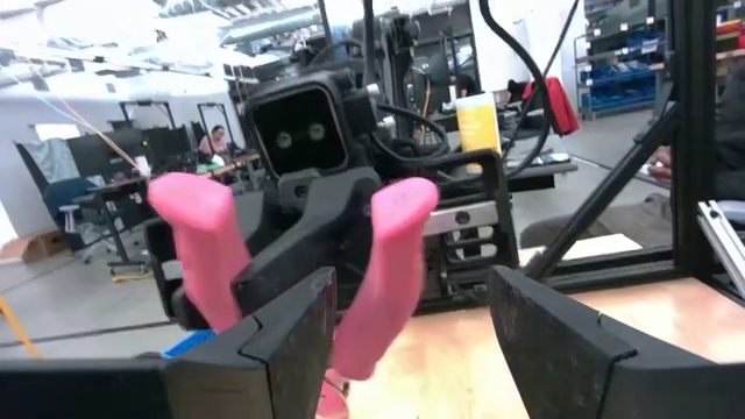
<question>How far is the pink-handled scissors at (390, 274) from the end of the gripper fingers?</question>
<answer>1.5 cm</answer>
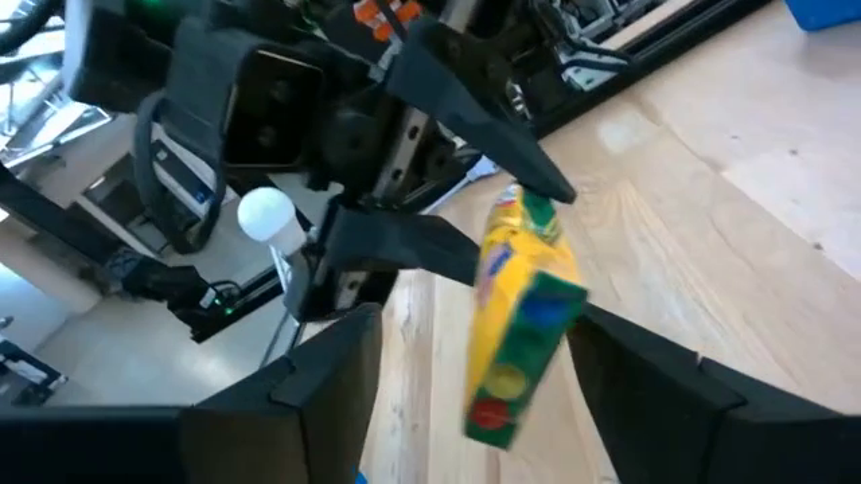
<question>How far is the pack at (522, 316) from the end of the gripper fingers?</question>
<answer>2.4 cm</answer>
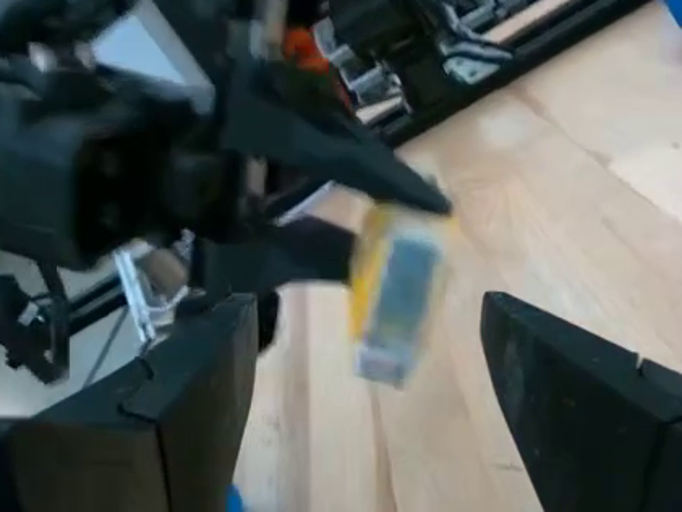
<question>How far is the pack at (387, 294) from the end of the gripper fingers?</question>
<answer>4.0 cm</answer>
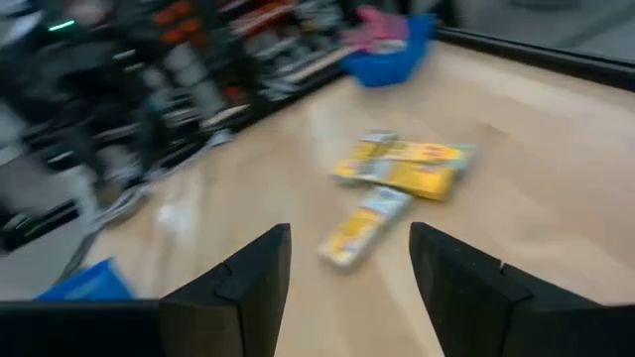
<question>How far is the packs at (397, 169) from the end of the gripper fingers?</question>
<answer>26.1 cm</answer>
